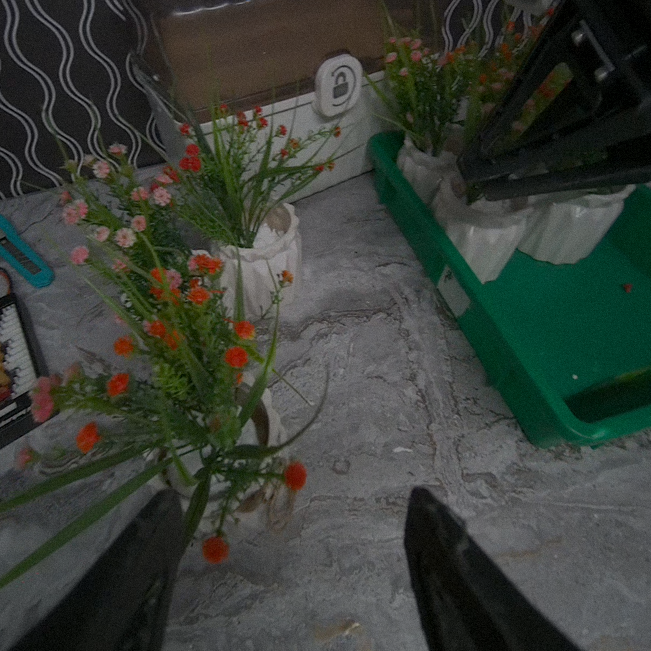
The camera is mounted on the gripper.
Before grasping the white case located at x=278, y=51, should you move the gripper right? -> No.
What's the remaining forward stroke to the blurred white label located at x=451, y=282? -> 26.4 centimetres.
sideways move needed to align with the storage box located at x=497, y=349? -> Right: 16.6 centimetres.
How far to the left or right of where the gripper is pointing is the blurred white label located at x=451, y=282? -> Right: 15.1 centimetres.
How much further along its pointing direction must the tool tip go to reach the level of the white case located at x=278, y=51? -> 32.0 centimetres.
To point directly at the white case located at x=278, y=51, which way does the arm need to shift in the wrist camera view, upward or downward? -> Up.
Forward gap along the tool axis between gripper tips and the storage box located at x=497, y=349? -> 19.1 centimetres.
